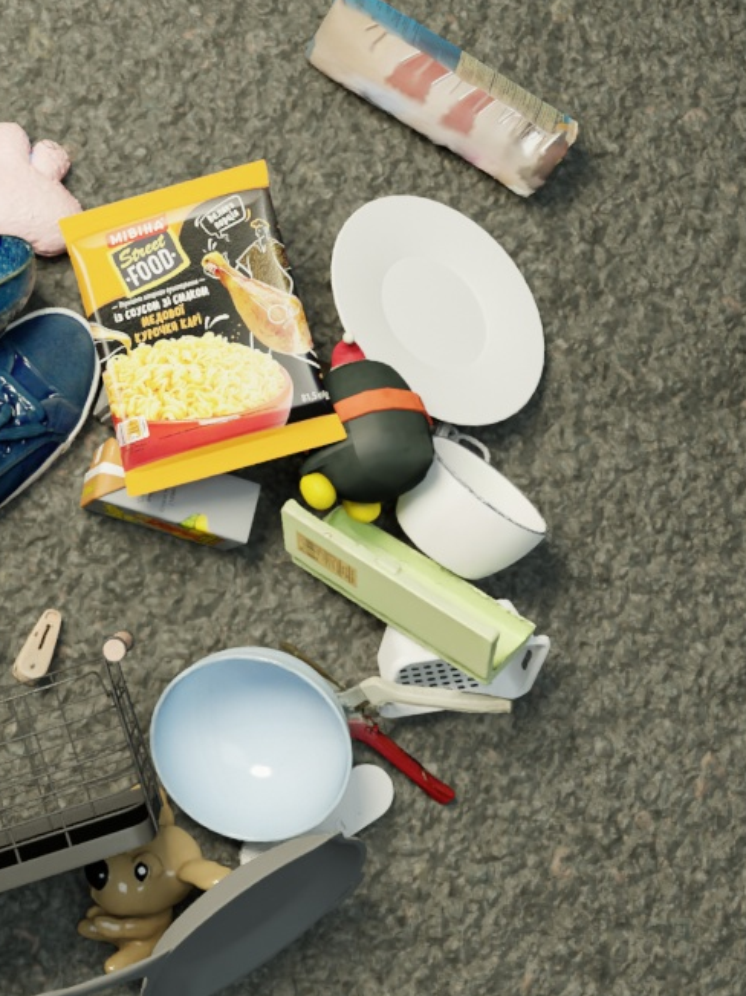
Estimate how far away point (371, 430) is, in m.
1.00
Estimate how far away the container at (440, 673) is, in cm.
110.0
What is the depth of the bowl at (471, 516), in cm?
108.9
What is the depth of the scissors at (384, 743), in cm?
106.9
